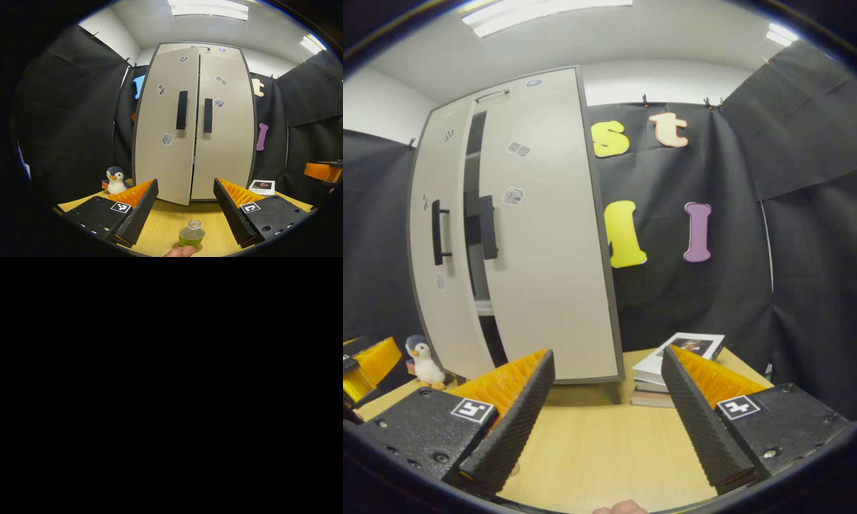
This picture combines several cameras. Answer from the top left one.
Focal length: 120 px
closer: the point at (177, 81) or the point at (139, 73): the point at (177, 81)
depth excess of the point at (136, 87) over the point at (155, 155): 73.8 cm
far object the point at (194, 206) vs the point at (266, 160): the point at (266, 160)
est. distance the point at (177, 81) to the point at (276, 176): 143.6 cm
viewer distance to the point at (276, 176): 74.6 cm
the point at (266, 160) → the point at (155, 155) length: 110.4 cm
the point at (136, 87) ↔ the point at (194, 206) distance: 130.6 cm
